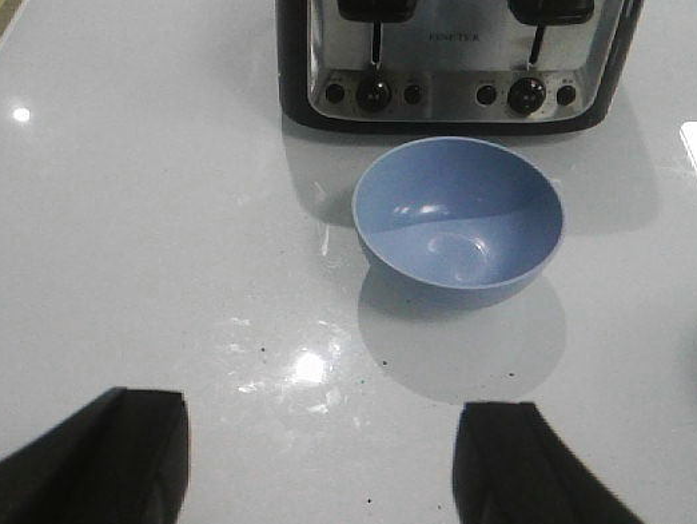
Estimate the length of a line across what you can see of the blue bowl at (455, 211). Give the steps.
Actual size ≈ 13.4 cm
Opposite edges: (356, 188), (560, 238)
Size in the image = sqrt((560 - 356)^2 + (238 - 188)^2) = 210 px
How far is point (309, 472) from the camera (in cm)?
37.1
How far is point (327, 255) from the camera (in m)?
0.471
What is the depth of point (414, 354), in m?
0.418
